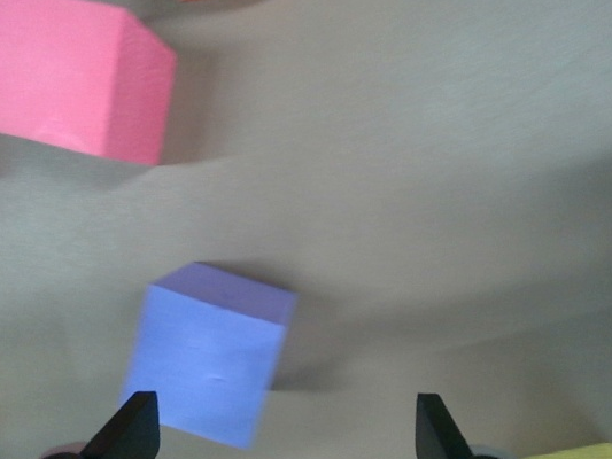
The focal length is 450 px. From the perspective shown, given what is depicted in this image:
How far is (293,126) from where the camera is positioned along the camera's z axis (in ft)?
0.775

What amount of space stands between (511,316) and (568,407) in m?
0.063

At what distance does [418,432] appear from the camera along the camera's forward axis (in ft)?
0.469

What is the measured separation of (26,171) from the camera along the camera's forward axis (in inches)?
9.79

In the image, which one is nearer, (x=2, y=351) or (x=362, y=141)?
(x=362, y=141)

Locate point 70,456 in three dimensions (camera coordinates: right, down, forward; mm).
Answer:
(-58, 56, 108)

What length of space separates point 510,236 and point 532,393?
0.291ft

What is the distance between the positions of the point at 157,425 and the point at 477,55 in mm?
222

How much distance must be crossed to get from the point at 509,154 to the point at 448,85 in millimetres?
48

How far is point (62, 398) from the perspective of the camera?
258 mm

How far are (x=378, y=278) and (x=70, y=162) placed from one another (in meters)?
0.179

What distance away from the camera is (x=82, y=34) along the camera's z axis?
0.180 metres

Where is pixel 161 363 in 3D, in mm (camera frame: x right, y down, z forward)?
(-62, 57, 189)

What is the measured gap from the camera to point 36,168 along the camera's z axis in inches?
9.77

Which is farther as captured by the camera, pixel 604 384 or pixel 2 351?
pixel 2 351

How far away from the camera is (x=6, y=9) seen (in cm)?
18.2

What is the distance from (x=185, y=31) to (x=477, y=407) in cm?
25.7

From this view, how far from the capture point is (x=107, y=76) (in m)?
0.181

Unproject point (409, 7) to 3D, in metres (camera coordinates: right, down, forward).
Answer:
(0.052, -0.112, 0.228)

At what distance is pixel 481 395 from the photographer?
24.1 cm
